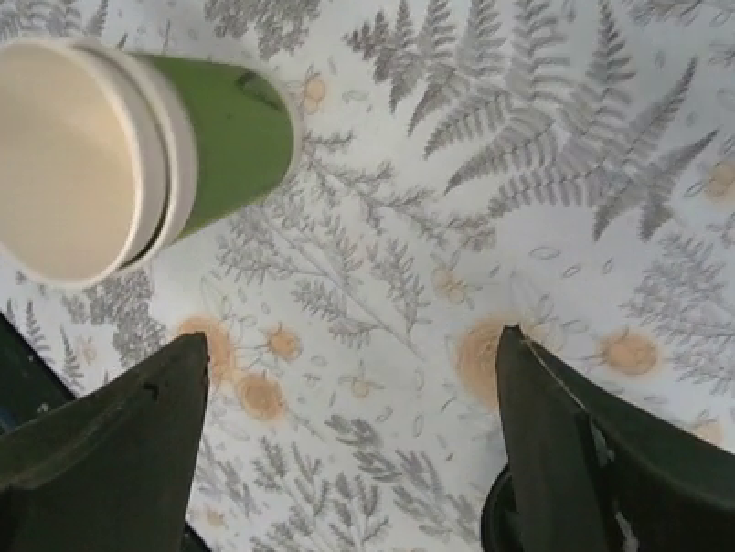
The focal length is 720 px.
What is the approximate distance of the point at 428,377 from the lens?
0.351 m

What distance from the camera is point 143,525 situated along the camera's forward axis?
105 mm

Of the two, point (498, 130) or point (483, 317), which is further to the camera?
point (483, 317)

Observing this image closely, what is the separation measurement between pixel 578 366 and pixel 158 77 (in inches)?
8.24

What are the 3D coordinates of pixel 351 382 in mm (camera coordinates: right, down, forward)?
(-8, 55, 371)

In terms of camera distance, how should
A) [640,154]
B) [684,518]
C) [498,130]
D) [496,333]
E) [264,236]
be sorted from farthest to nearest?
[264,236], [496,333], [498,130], [640,154], [684,518]

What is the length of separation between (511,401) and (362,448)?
0.251 metres

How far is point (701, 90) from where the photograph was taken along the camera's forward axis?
0.872ft

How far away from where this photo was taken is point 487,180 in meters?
0.310

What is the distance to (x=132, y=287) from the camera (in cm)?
41.9

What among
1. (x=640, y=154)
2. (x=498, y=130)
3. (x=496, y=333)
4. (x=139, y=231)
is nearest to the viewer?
(x=139, y=231)

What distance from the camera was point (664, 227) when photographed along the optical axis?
28.5 cm

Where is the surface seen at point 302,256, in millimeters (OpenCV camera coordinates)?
(-33, -10, 362)

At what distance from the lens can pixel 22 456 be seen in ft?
0.275

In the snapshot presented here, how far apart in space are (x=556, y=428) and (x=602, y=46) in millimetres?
213

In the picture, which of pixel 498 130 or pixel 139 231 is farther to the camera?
pixel 498 130

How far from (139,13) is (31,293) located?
0.656 ft

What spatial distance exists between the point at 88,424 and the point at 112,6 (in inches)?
13.15

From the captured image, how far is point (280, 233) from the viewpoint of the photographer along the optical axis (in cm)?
36.4

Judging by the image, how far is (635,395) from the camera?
1.013ft

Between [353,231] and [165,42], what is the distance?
5.45 inches

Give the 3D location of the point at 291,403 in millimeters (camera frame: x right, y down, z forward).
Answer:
(-41, 69, 391)

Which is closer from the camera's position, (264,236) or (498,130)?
(498,130)
